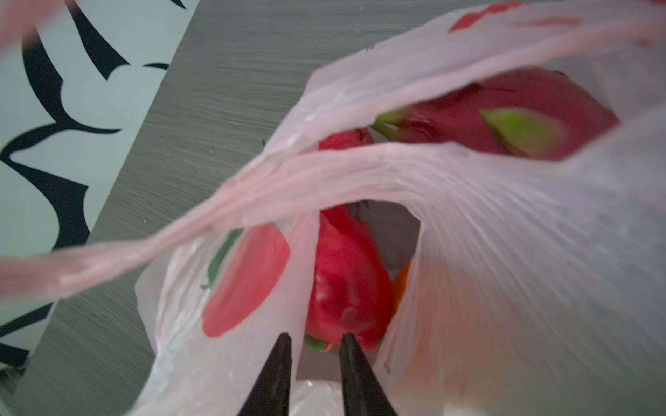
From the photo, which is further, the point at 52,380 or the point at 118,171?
the point at 118,171

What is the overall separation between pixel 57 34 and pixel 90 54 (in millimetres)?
32

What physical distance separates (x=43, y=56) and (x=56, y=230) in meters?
0.21

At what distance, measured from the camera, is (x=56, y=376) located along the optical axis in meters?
0.26

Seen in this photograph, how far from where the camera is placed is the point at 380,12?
0.887 feet

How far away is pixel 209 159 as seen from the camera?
11.29 inches

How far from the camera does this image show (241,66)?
0.31m

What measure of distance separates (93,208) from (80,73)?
0.581 feet

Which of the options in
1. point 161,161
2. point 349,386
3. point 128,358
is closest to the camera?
point 349,386

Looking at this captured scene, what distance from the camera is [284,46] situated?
0.982 feet

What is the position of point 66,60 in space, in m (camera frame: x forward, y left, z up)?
(0.292, 0.350, 0.181)

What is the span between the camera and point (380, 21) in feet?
0.88

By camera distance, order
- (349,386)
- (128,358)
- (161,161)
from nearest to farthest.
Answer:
(349,386) < (128,358) < (161,161)

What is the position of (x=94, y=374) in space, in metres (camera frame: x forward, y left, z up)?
(0.250, 0.269, -0.175)

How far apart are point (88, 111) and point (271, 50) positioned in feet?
0.91

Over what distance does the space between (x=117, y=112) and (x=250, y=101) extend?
23.4cm

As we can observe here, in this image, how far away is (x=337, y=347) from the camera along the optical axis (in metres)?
0.17

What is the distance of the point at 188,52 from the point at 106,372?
0.41 metres

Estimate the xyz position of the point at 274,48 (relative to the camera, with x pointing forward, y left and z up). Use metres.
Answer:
(0.304, 0.077, 0.193)

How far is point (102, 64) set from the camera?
0.32 m

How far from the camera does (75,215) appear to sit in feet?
1.08

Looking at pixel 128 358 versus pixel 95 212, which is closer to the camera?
pixel 128 358

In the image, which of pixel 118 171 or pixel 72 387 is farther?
pixel 118 171
